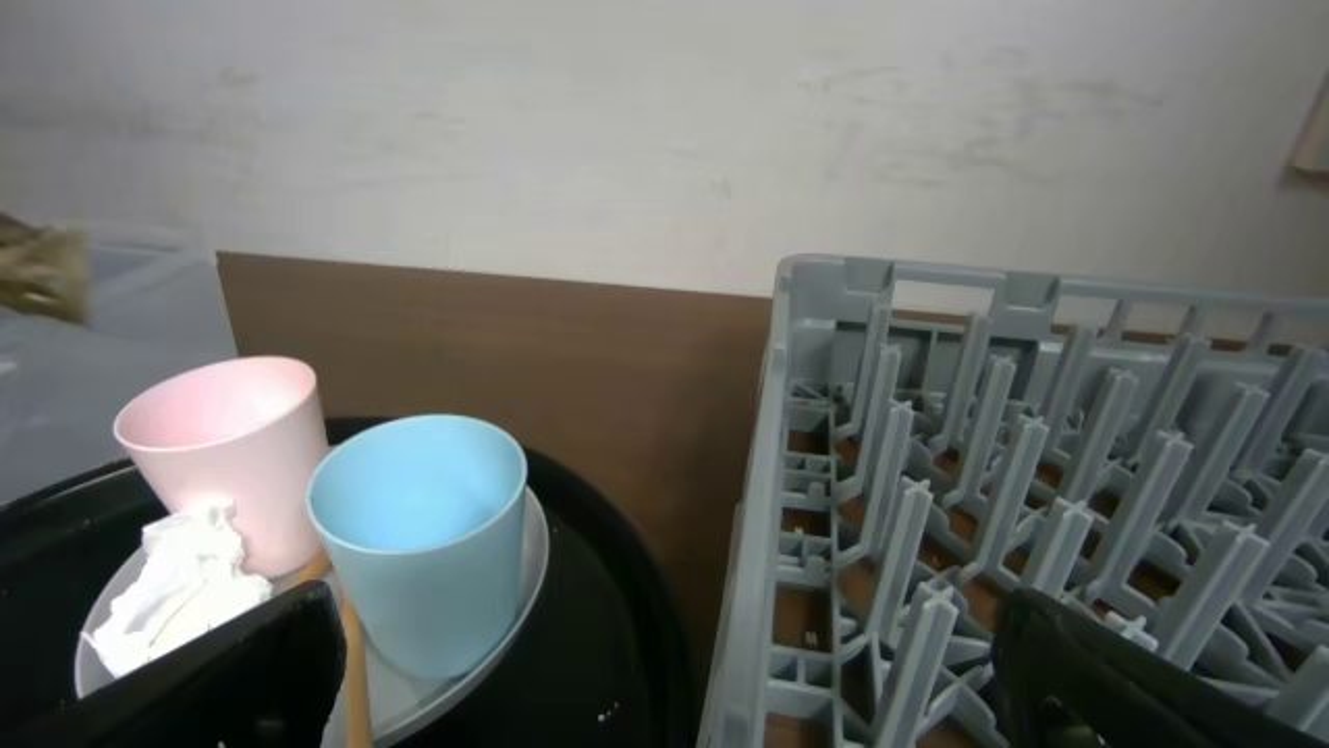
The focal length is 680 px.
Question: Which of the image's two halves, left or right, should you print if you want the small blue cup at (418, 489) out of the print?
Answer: right

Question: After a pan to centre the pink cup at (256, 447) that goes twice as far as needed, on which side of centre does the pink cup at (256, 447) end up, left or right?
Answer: right

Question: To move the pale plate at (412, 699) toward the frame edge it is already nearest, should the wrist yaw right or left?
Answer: right

